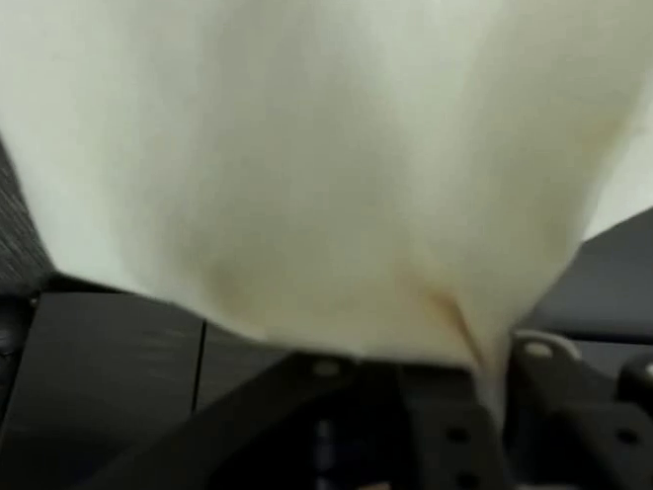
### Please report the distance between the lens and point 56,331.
228 cm

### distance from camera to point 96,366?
221 cm

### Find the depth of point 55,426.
208 cm

